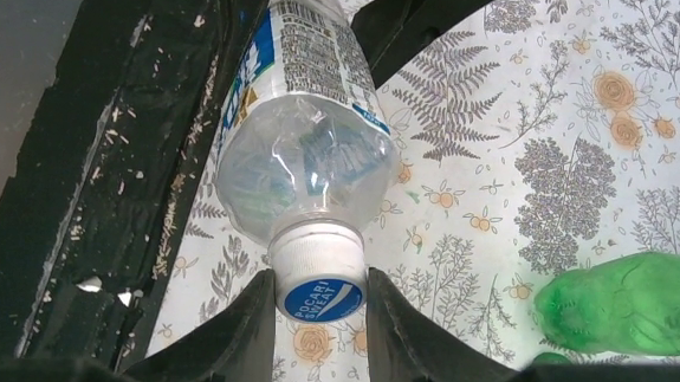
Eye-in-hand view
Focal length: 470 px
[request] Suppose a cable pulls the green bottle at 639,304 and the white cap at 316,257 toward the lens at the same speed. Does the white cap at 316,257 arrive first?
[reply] yes
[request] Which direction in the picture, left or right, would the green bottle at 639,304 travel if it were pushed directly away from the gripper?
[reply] right
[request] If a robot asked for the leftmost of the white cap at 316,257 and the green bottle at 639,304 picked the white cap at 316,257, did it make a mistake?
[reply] no
